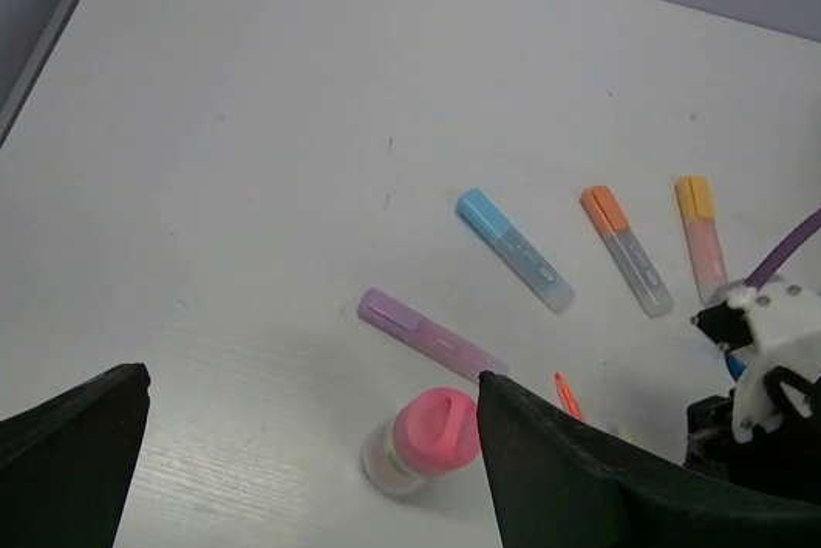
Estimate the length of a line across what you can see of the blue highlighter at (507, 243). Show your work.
Physical span: about 12.0 cm
Edges: (462, 195), (567, 307)
Apparent span = sqrt((567 - 462)^2 + (307 - 195)^2) = 154 px
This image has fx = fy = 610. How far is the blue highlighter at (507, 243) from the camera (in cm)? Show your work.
Distance from the camera = focal length * physical span / apparent span = 610 * 12.0 / 154 = 47.5 cm
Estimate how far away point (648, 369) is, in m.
0.464
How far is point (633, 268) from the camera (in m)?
0.486
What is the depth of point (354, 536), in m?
0.397
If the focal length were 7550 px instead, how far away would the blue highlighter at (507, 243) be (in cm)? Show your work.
Distance from the camera = focal length * physical span / apparent span = 7550 * 12.0 / 154 = 588.3 cm
